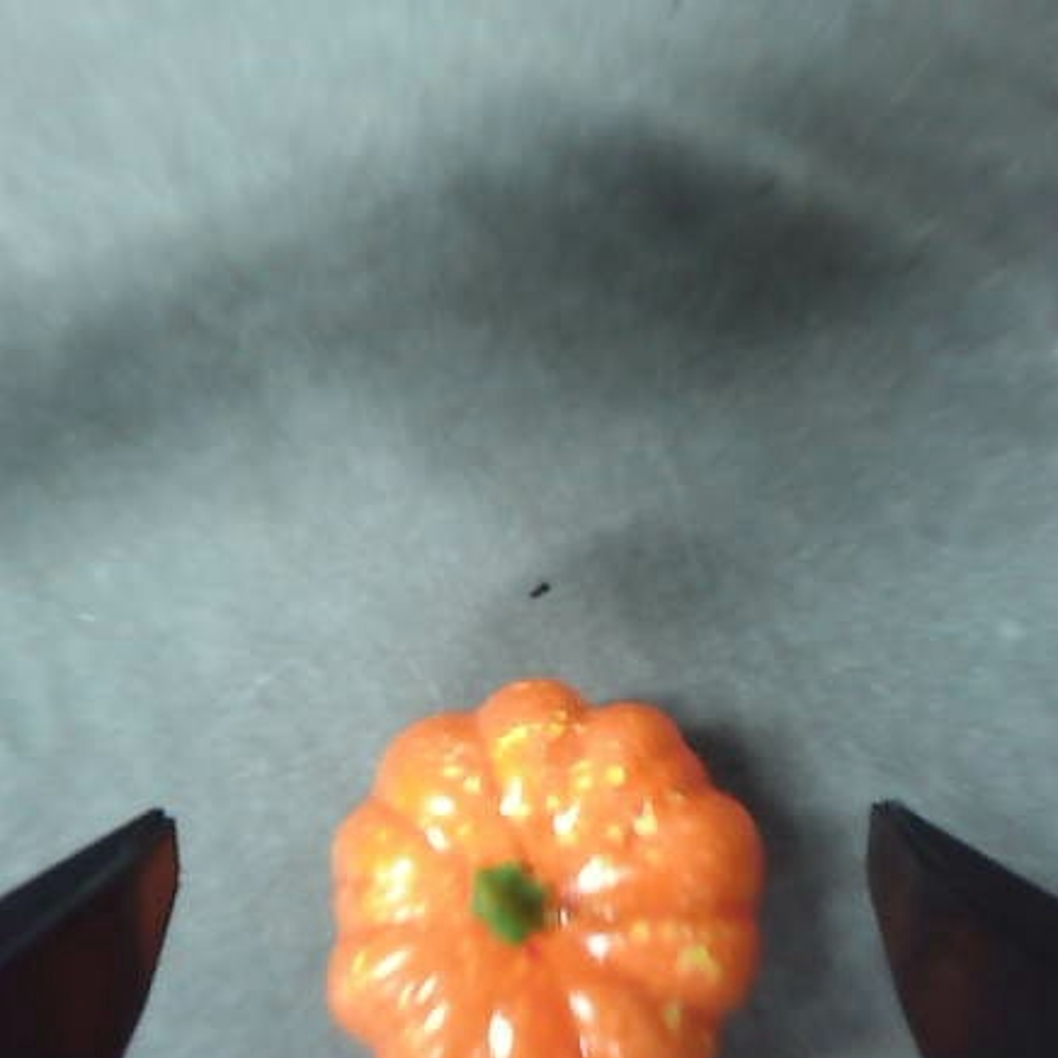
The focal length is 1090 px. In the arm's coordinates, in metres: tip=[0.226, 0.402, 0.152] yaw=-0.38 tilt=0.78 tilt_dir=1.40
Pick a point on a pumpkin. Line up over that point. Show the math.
Pumpkin: pixel (547, 908)
Going straight down, the gripper lands at: (604, 904)
Gap right in the image ≈ -0.010 m
Gap up in the image ≈ 0.000 m
Image right, in the arm's axes = (cos(yaw), sin(yaw)) = (cos(-0.38), sin(-0.38)) = (0.929, -0.371)
Image up, in the arm's axes = (-sin(yaw), cos(yaw)) = (0.371, 0.929)
Move = gap right × image right + gap up × image up = -0.010 × (0.929, -0.371) + 0.000 × (0.371, 0.929) = (-0.009, 0.004) m
New position = tip + move = (0.226, 0.402) + (-0.009, 0.004) = (0.217, 0.406) m
Length of the move = √((-0.009)² + 0.004²) = 0.010 m
Already lined up (within 0.02 m)? 0.010 < 0.02, so yes
